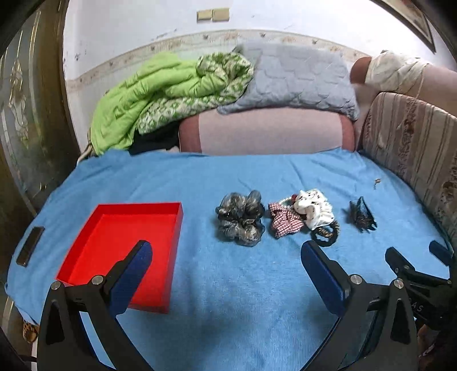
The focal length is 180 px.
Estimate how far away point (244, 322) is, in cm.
19.1
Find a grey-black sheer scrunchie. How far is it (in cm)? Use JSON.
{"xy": [240, 220], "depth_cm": 32.5}
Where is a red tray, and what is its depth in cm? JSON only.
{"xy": [123, 251], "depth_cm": 28.9}
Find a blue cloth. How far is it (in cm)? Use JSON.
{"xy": [242, 284], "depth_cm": 24.4}
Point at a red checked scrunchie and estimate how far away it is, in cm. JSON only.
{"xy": [284, 224], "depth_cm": 31.2}
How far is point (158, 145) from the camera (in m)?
0.716
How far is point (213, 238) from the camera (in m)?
0.332
